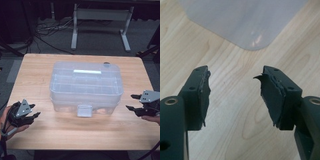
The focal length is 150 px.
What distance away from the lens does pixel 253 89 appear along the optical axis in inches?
6.95

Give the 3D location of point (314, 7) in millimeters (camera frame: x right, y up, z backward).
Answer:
(104, 103, -215)

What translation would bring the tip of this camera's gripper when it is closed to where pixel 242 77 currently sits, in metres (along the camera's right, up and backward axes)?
(0.005, 0.005, -0.073)

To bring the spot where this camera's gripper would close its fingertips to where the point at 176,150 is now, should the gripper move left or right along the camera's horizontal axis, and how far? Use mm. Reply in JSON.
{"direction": "left", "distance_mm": 20}

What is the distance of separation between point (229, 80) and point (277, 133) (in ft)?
0.27

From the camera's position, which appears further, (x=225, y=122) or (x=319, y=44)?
(x=319, y=44)

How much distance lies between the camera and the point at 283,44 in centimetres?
19.6

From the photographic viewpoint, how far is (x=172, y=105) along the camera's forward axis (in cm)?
6.8

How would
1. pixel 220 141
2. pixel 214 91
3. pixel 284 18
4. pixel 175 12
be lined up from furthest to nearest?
pixel 175 12 > pixel 284 18 > pixel 214 91 > pixel 220 141

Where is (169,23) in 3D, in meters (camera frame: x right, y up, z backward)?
(-0.131, 0.106, -0.257)

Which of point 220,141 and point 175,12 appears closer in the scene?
point 220,141

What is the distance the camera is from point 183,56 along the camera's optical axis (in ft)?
0.71

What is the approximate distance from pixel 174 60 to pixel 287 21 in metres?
0.18

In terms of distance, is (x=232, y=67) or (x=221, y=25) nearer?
(x=232, y=67)

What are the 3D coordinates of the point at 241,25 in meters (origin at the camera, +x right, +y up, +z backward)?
(0.002, 0.084, -0.223)

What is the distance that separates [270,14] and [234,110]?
15.4 cm

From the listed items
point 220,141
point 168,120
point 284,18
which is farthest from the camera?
point 284,18

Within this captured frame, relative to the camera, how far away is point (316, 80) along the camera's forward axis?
17.0 cm

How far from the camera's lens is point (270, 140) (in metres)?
0.15

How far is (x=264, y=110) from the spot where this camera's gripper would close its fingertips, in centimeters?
6.7

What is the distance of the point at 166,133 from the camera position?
53mm

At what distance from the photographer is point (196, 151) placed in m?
0.16

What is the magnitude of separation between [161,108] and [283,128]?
0.225 feet

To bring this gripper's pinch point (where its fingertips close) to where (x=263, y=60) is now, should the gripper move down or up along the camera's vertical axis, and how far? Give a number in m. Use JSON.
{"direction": "up", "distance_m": 0.027}

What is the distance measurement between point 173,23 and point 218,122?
0.20 metres

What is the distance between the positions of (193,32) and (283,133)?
0.20 metres

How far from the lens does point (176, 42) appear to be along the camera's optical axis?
23.1 cm
